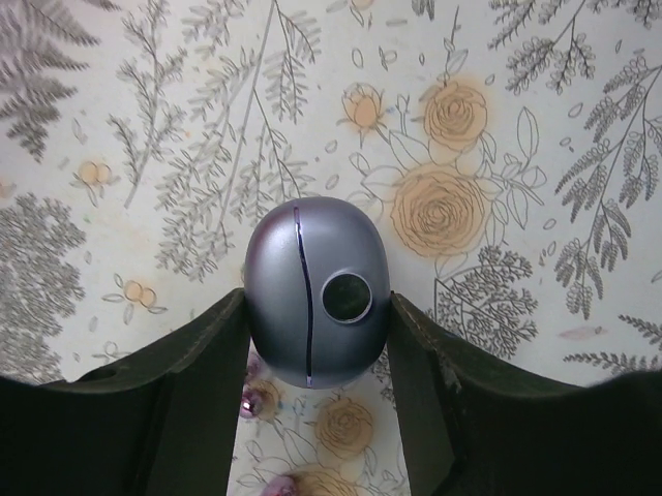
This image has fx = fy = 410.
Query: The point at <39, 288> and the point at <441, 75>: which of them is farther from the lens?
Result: point at <39, 288>
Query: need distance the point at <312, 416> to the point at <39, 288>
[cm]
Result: 15
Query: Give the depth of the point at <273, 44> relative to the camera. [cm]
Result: 18
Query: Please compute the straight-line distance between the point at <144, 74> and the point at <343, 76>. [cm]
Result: 9
